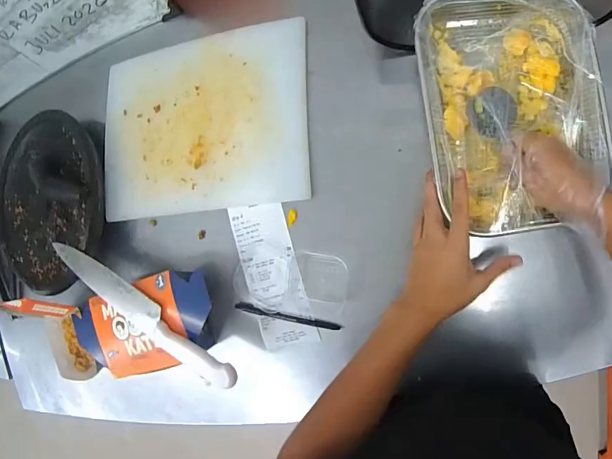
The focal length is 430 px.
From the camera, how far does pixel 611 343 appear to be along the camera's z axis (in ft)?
1.514

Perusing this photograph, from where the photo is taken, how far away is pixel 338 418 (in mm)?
396

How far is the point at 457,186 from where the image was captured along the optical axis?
0.441 m

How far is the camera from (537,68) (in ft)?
1.453

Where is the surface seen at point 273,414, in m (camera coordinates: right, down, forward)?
(-0.061, 0.265, 0.589)

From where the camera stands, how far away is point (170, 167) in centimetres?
59.5

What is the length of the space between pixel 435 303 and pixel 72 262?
52.3 centimetres

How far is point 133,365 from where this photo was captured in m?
0.575

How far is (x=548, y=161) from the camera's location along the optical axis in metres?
0.384

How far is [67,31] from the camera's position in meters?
0.586

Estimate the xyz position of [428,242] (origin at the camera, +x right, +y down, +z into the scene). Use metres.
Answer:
(0.134, 0.015, 0.456)

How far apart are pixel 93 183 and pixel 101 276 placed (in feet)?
0.436

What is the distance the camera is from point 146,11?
58.0cm

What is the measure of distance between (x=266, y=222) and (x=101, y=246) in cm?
30.3

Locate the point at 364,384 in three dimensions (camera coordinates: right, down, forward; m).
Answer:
(0.051, 0.152, 0.403)

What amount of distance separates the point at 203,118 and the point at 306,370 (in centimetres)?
37.0

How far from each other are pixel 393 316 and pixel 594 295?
0.286 m
